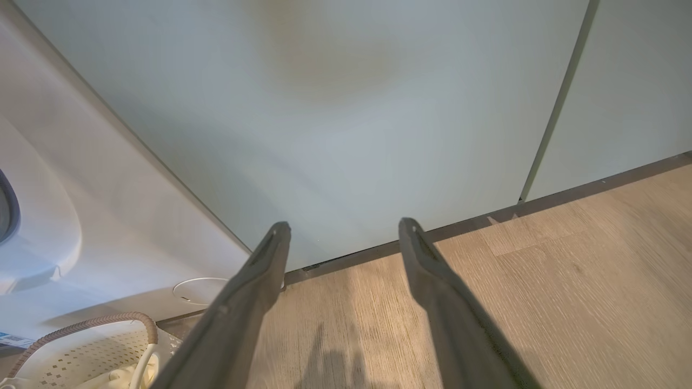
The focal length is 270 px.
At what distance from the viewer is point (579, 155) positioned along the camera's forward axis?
0.359 metres

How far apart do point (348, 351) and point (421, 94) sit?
399mm

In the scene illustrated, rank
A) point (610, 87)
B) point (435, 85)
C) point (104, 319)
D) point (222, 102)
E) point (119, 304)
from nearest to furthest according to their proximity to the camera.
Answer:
point (222, 102) < point (435, 85) < point (610, 87) < point (104, 319) < point (119, 304)

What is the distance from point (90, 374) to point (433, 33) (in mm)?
759

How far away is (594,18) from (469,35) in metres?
0.121

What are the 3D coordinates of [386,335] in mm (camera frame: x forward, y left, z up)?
(429, -66, -229)

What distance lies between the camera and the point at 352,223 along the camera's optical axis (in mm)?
379

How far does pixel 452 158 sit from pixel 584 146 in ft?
0.644

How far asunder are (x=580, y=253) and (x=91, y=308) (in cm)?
83.4

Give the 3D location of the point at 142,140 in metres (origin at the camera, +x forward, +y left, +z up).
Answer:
(0.231, 0.182, 0.050)

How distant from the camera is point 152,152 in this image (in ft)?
0.791

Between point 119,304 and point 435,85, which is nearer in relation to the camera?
point 435,85

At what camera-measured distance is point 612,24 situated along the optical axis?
22.7 cm

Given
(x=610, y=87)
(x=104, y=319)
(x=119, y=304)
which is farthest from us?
(x=119, y=304)

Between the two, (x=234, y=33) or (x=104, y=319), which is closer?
(x=234, y=33)

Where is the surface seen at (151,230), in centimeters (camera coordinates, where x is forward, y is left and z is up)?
(31.4, 23.5, -4.3)

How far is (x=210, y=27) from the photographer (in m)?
0.178

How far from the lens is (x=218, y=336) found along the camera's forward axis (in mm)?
62

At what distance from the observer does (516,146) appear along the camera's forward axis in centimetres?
32.3

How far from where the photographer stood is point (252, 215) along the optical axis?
1.077 ft

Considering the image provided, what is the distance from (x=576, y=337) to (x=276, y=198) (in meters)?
0.463

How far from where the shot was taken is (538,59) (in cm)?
24.2

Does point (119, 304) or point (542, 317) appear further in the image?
point (119, 304)
